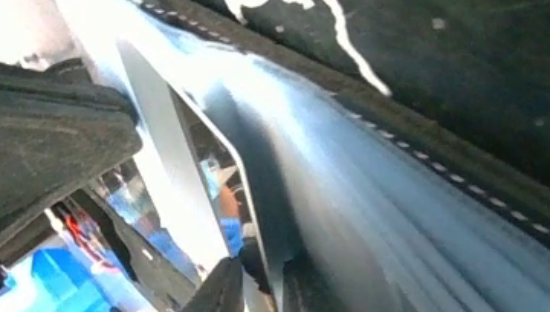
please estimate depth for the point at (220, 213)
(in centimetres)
Around 15.1 centimetres
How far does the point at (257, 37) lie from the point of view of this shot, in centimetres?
Around 10.3 centimetres
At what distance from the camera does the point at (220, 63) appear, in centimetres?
Around 10.8 centimetres
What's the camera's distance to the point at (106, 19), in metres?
Around 0.140 metres
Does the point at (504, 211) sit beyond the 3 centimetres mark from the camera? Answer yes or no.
Yes
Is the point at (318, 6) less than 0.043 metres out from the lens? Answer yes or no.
No
